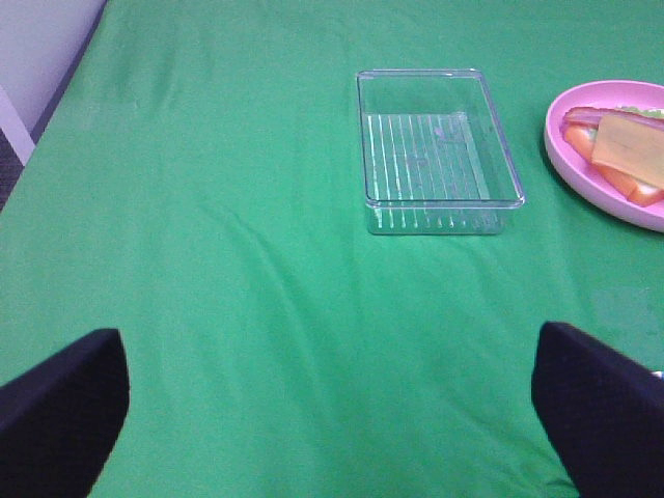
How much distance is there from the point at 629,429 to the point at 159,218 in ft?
1.43

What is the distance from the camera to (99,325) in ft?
1.31

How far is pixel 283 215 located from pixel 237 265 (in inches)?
2.69

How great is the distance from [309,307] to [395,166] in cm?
18.5

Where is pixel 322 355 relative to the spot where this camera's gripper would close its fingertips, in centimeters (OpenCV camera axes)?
(-0.6, 6.6, 26.5)

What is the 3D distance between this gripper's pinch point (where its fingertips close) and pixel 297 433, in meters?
0.25

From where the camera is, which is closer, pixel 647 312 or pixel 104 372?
pixel 104 372

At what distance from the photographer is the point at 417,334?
1.309 ft

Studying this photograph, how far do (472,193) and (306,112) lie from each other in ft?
0.68

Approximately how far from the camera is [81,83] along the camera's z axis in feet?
1.97

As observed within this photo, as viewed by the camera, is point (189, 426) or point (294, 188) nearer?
point (189, 426)

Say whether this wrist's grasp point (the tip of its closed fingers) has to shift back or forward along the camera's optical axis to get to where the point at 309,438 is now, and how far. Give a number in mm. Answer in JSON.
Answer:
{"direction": "forward", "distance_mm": 226}

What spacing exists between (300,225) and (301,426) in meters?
0.18

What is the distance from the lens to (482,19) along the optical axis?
0.71 m

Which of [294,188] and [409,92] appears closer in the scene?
[294,188]

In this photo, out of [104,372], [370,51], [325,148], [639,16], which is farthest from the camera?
[639,16]

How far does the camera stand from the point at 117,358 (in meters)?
0.12

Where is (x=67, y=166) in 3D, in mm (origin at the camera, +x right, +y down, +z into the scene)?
(-260, -59, 512)

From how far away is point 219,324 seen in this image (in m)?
0.40

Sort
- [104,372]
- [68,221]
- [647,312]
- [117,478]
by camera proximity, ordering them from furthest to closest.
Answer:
[68,221]
[647,312]
[117,478]
[104,372]

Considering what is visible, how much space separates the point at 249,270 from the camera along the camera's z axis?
1.426 feet

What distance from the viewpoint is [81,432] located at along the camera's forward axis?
10.0 cm

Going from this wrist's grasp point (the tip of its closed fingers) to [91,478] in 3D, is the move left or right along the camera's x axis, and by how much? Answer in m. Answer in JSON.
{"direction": "left", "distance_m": 0.048}

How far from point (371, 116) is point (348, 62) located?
0.361ft

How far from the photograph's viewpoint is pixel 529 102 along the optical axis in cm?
59.2

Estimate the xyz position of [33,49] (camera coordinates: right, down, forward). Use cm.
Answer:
(-33.1, -19.8, 57.8)

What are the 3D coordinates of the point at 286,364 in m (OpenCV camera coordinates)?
(-0.032, 0.103, 0.380)
